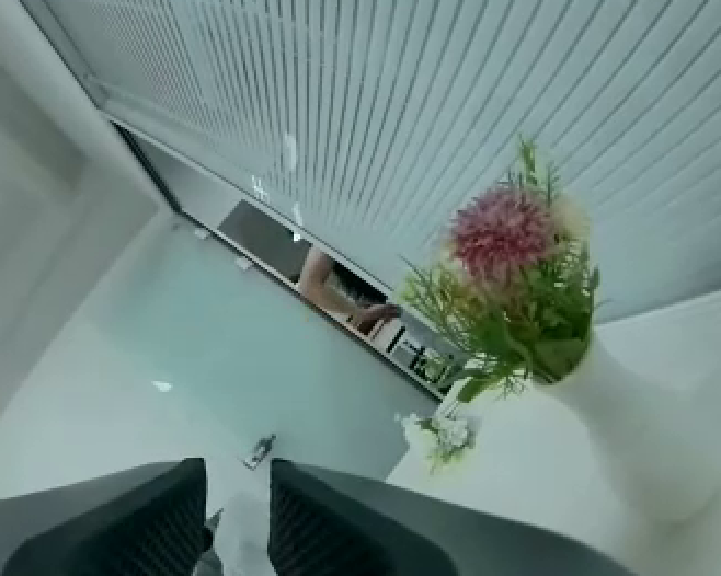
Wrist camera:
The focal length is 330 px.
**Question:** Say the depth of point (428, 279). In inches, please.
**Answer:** Its depth is about 10.2 in.

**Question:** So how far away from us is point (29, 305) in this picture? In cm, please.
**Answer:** Roughly 160.3 cm from the viewpoint.

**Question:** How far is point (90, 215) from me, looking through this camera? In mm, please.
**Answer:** Looks like 1861 mm.

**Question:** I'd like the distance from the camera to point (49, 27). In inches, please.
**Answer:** I'd estimate 23.2 in.

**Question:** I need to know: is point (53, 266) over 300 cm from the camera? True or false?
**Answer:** False.

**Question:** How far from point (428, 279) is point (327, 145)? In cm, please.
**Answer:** 45.7 cm or so.

